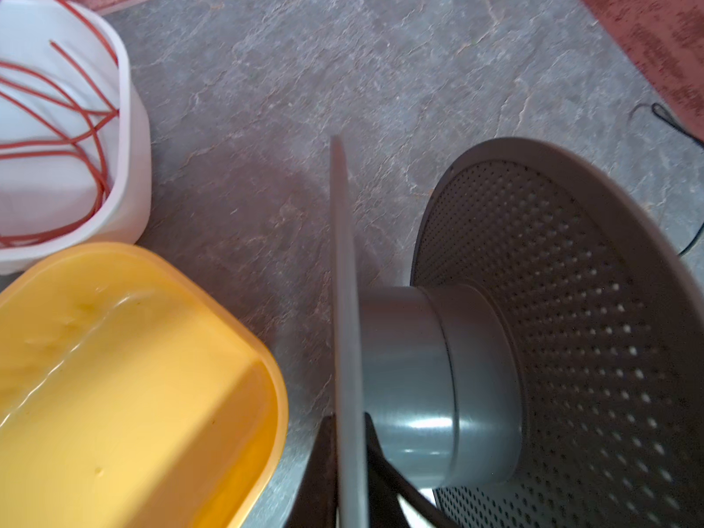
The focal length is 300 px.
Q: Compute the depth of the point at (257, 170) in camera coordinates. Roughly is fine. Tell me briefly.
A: From where the picture was taken, the point at (257, 170) is about 10in away.
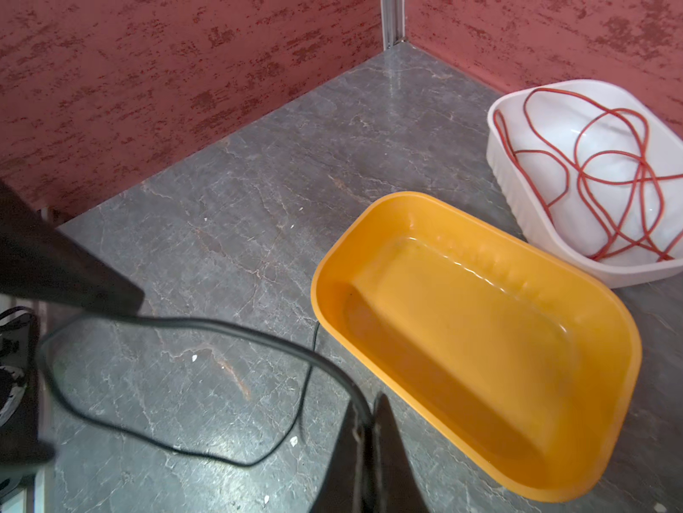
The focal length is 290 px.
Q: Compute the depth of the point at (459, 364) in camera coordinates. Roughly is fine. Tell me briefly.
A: From where the picture was taken, the point at (459, 364) is about 11in away.
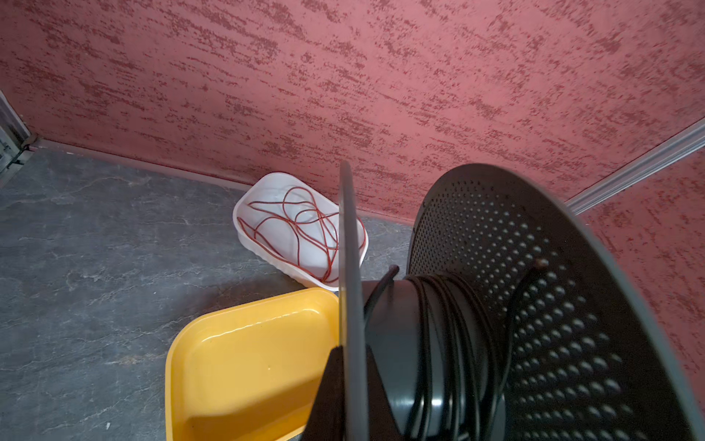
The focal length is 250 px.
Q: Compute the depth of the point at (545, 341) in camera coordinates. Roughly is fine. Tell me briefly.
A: From where the picture was taken, the point at (545, 341) is about 3in away.
